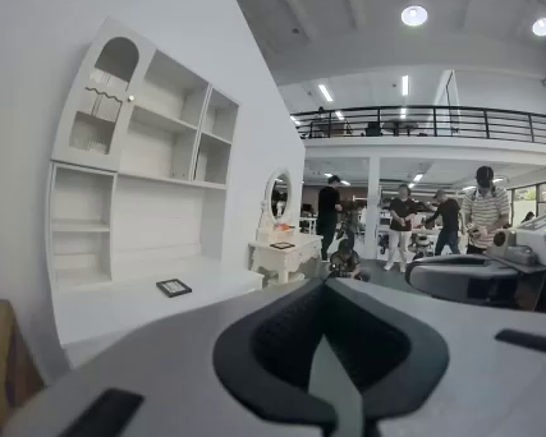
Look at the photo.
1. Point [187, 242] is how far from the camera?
approx. 1.46 metres
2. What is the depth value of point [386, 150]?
approx. 3.63 metres
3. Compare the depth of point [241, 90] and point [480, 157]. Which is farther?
point [480, 157]
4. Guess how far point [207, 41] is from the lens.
approx. 1.15 metres
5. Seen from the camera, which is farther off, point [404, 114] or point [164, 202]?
point [404, 114]
